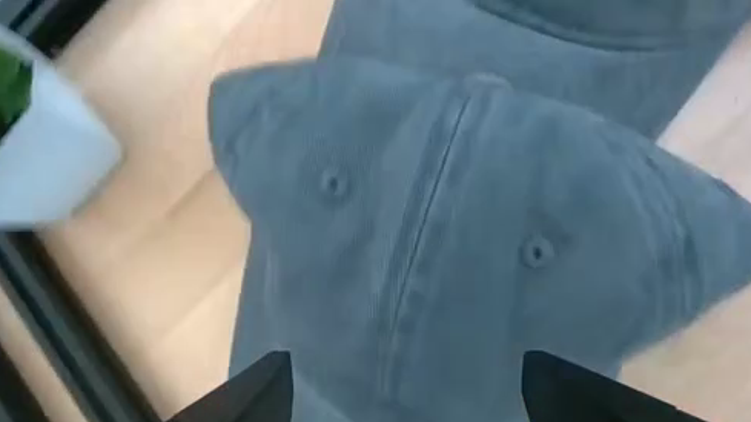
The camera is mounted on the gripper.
Guess how far the hat at pixel 483,229 is from the lens. Answer in metres. Return JSON.
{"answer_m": 0.147}
Left or right: where is the hat at pixel 483,229 relative to the jaws? Return JSON.
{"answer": "right"}
up or down, gripper frame, gripper line to the hat at pixel 483,229, how far
Answer in metres. Return JSON. Use signs: + is up.
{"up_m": 0.019}
